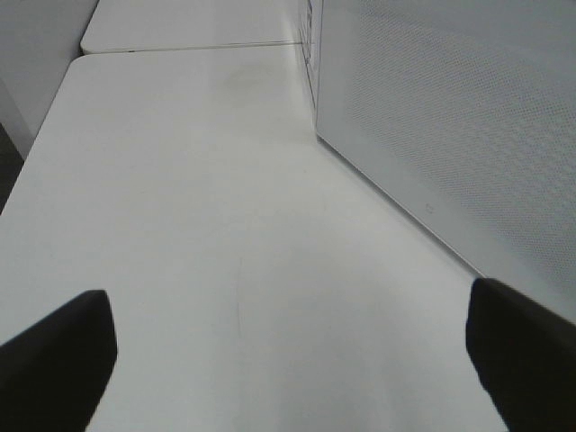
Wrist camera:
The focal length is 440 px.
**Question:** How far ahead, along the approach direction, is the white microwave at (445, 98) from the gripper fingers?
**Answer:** 10.2 inches

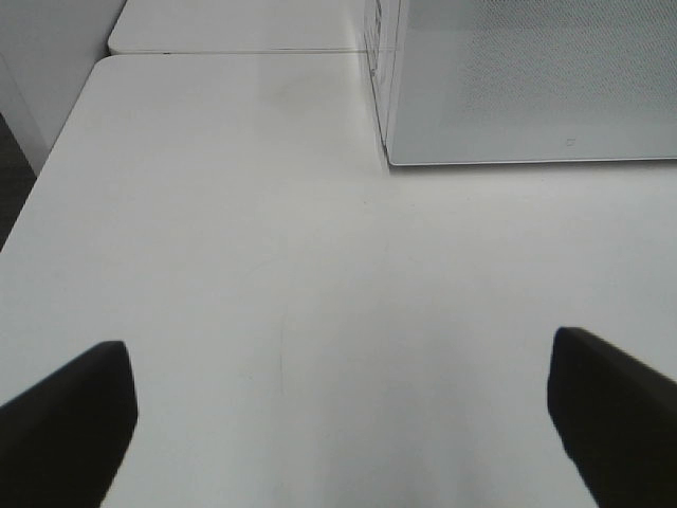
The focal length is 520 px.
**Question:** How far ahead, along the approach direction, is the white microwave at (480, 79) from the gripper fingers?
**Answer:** 14.3 inches

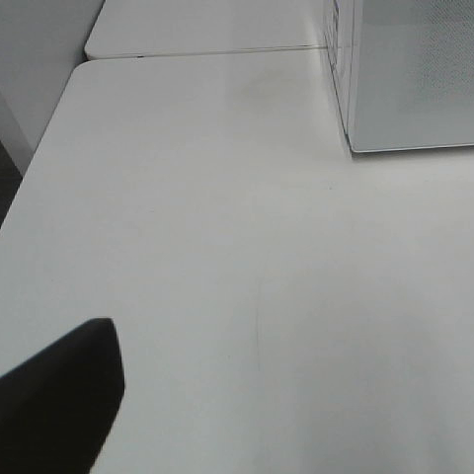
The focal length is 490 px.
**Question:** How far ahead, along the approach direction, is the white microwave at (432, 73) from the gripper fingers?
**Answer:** 15.8 inches

